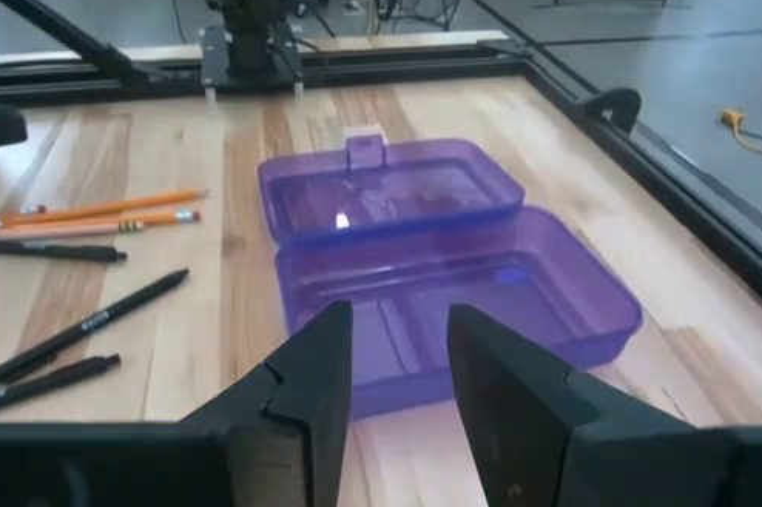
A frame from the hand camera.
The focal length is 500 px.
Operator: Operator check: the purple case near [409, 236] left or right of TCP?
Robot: Right.
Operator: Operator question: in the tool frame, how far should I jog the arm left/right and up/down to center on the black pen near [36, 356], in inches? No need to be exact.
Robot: 9 in left / 5 in down.
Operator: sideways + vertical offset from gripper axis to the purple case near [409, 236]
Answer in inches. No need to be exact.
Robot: 1 in right / 3 in down.
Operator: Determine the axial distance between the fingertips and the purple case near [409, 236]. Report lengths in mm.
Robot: Roughly 270 mm.
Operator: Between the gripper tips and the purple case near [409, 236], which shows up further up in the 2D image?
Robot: The purple case near [409, 236].
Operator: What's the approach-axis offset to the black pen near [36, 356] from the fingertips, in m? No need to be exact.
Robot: Roughly 0.17 m.
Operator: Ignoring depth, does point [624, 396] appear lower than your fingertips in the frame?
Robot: Yes.
